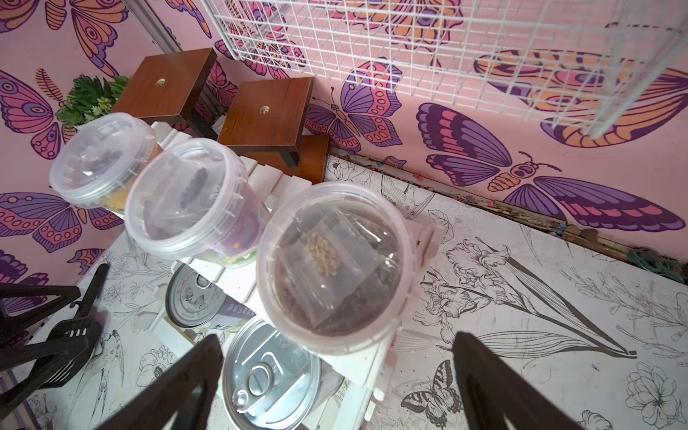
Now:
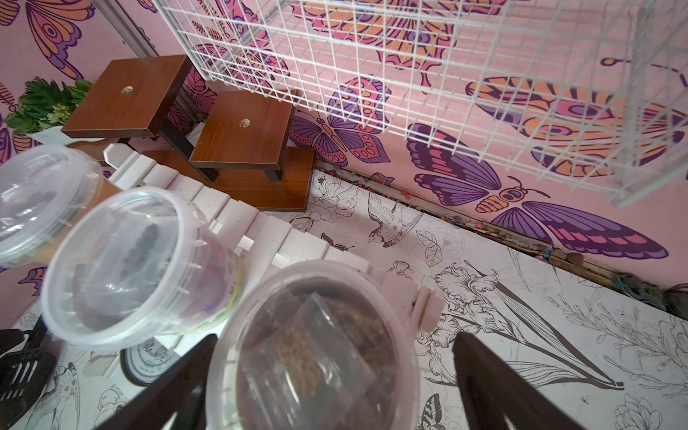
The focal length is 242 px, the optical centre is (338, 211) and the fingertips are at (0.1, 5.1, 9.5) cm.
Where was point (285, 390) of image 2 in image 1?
[313, 273]
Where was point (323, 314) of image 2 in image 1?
[342, 221]
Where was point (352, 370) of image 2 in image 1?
[365, 256]
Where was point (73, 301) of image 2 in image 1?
[145, 225]
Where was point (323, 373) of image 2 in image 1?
[342, 260]
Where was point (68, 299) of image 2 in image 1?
[142, 224]
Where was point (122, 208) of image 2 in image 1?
[177, 157]
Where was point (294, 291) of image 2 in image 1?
[318, 207]
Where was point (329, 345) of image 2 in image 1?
[347, 242]
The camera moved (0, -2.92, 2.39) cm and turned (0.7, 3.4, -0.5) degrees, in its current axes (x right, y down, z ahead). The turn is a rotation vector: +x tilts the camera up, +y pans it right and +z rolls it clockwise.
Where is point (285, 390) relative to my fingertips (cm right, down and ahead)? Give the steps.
Match in image 1: (313, 273)
Lens distortion: small
Without the rotation = (313, 273) rotated by (-0.7, -3.4, 0.5) degrees = (298, 276)
Parallax in y = 276 − 390 = -114 px
Pixels from centre = 276 − 211 = 65 px
Depth = (focal length × move down − pixels from centre × move ahead) / parallax = (242 × (-2.92) − 65 × 2.39) / (-114) = (-706.64 − 155.35) / (-114) = -861.99 / (-114) = 7.6 cm
Right of the camera ≈ -1.6 cm
Down from the camera ≈ 5.2 cm
From the fingertips = (right, down, depth) − fingertips = (-1.6, 5.2, 7.6) − (0.1, 5.1, 9.5) = (-1.7, 0.1, -1.9) cm
Would closing now pinch that exact spot? yes
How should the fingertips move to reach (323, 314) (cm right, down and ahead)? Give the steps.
Match in image 1: (342, 221)
Lens distortion: small
Without the rotation = (342, 221) rotated by (-0.7, -3.4, 0.5) degrees = (328, 224)
Parallax in y = 224 − 314 = -90 px
Pixels from centre = 224 − 211 = 13 px
Depth = (focal length × move down − pixels from centre × move ahead) / parallax = (242 × (-2.92) − 13 × 2.39) / (-90) = (-706.64 − 31.07) / (-90) = -737.71 / (-90) = 8.2 cm
Right of the camera ≈ -0.5 cm
Down from the camera ≈ 3.3 cm
From the fingertips = (right, down, depth) − fingertips = (-0.5, 3.3, 8.2) − (0.1, 5.1, 9.5) = (-0.6, -1.8, -1.3) cm
Would closing now pinch that exact spot? no
